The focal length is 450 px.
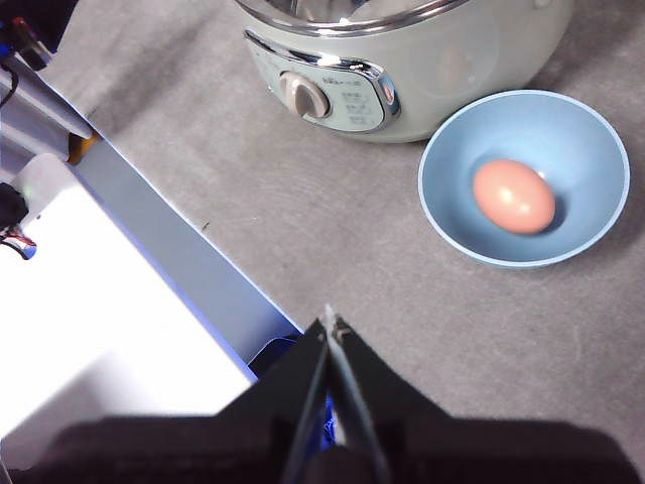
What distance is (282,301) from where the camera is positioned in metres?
0.36

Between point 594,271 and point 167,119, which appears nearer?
point 594,271

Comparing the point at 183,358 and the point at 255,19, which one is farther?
the point at 183,358

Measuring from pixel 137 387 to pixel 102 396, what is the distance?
34 millimetres

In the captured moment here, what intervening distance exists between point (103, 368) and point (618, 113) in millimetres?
455

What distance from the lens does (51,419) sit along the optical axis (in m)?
0.38

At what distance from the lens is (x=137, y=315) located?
0.39 meters

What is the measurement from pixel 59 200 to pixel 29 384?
181 millimetres

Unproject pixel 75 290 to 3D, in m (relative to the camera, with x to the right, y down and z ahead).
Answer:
(-0.236, 0.046, 0.422)

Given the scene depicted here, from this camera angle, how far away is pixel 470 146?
328mm

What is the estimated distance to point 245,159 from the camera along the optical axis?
42.1 cm

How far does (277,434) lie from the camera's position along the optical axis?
0.202 ft

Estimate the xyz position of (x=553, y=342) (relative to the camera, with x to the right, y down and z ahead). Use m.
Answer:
(0.145, 0.066, 0.296)

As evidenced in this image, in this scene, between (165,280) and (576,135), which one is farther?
(165,280)

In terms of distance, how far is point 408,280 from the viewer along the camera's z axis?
33.8cm

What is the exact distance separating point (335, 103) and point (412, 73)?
0.189ft

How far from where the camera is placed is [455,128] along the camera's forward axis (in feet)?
1.02
